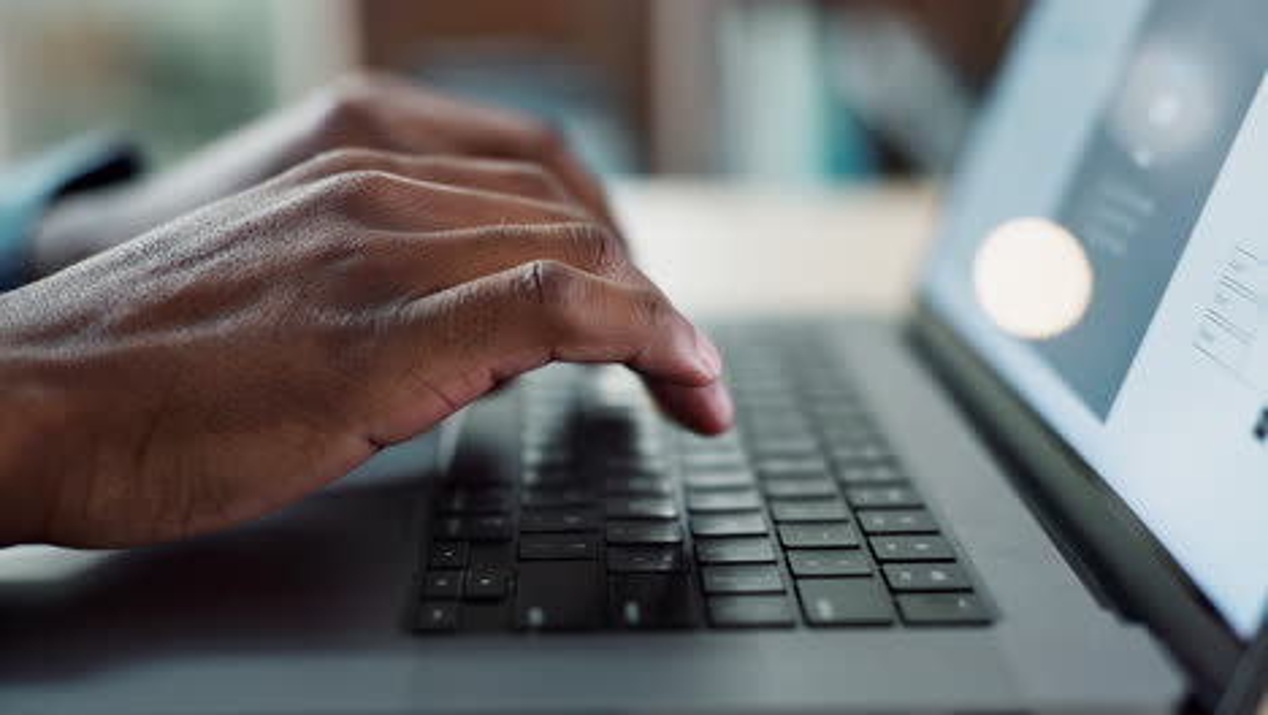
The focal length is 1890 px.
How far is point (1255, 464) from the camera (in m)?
0.340
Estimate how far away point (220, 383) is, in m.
0.361
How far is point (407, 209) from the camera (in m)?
0.403
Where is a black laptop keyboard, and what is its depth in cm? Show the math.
Pixel: (694, 515)
Opposite edges: (434, 521), (927, 510)
Span in the image = √((927 - 434)² + (521 - 510)²) = 493 px
Real span ≈ 10.2 cm
Depth = focal length × real span / span in the image = 1890 × 10.2 / 493 = 39.1 cm
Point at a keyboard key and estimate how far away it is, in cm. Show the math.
Pixel: (843, 602)
Opposite edges: (797, 591), (892, 608)
Span in the image = √((892 - 797)² + (608 - 591)²) = 97 px
Real span ≈ 1.8 cm
Depth = focal length × real span / span in the image = 1890 × 1.8 / 97 = 35.1 cm
